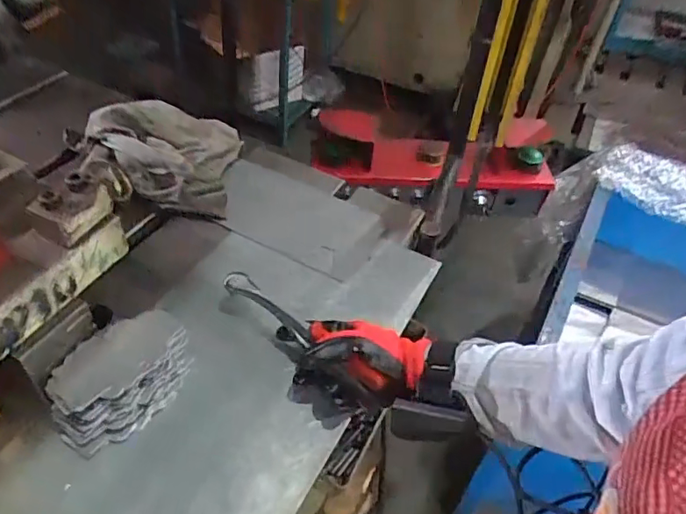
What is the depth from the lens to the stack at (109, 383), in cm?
52.5
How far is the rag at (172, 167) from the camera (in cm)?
76.1
